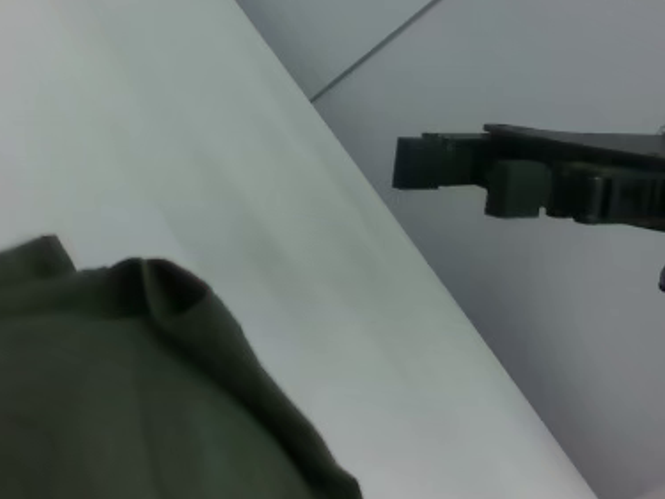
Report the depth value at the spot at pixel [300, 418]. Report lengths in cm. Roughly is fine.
37
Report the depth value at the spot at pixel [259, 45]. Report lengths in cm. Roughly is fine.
80
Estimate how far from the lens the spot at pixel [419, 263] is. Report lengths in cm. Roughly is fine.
79
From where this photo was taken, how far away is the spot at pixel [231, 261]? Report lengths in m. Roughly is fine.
0.54
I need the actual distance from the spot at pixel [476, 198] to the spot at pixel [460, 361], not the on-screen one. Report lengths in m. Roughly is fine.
0.15
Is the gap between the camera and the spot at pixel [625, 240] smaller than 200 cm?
Yes
